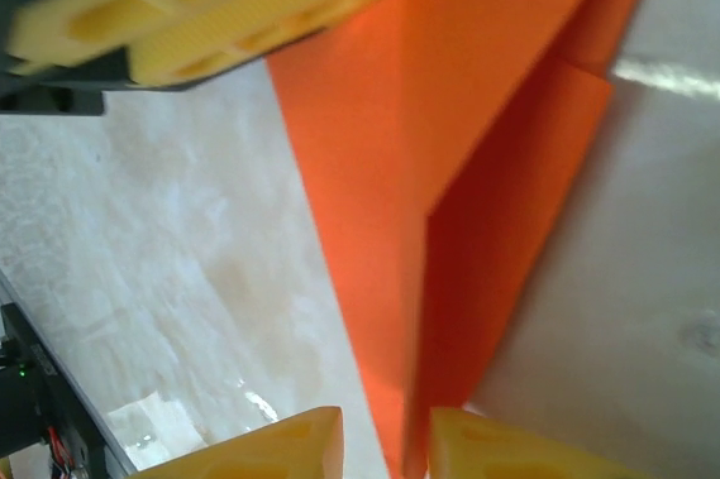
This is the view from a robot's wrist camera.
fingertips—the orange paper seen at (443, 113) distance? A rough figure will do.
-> 2 in
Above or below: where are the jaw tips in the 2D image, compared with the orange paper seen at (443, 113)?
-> below
